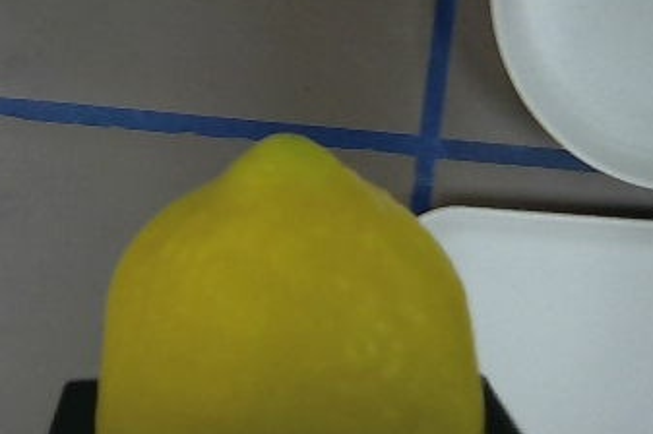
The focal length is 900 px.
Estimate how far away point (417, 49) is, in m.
0.43
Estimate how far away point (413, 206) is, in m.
0.44
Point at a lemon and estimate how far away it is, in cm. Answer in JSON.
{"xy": [289, 384], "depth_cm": 12.5}
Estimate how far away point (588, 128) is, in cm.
42.5
